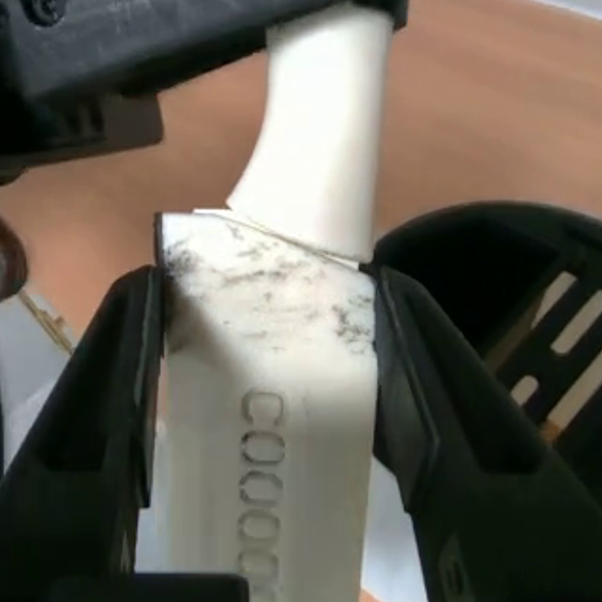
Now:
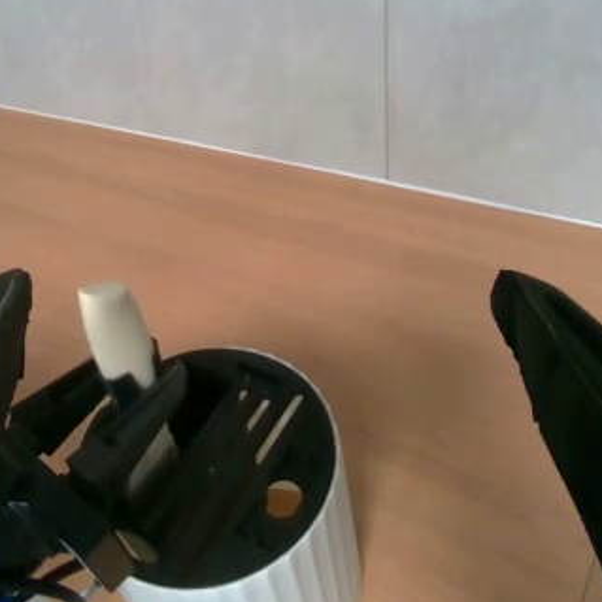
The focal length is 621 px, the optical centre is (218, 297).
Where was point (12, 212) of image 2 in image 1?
hidden
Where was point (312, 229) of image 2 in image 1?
[553, 89]
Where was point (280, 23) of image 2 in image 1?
out of view
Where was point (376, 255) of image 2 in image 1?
out of view
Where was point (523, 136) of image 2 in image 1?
out of view
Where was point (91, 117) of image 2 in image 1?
out of view
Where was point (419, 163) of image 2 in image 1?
out of view
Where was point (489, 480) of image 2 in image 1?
out of view
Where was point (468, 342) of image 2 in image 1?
out of view
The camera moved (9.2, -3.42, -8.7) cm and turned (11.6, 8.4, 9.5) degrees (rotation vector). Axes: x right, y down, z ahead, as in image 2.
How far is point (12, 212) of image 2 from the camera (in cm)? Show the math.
In image 1: hidden, so can't triangulate
Depth by eye ~ 93.7 cm
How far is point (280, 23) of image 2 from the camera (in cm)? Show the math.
In image 1: out of view, so can't triangulate
Depth by eye ~ 71.3 cm
